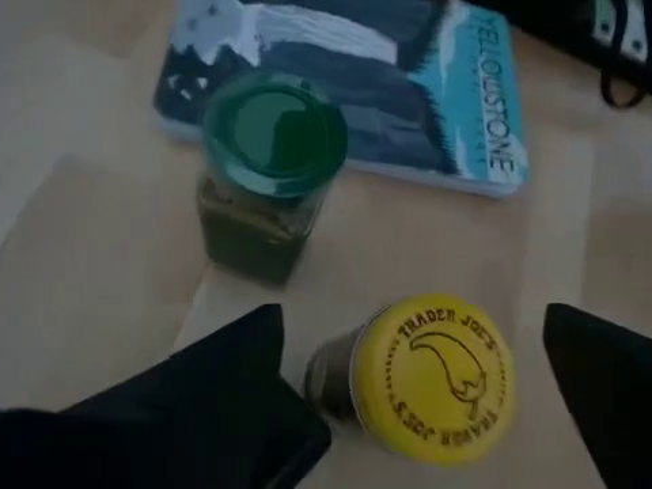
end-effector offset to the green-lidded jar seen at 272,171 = Left by 41 mm, up by 30 mm, forward by 34 mm.
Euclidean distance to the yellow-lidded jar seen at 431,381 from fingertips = 24 mm.
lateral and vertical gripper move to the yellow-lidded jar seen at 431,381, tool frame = Right by 5 mm, down by 22 mm.
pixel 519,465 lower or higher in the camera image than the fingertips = Lower.
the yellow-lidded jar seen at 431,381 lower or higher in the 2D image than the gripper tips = Lower.
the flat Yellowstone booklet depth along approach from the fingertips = 198 mm.
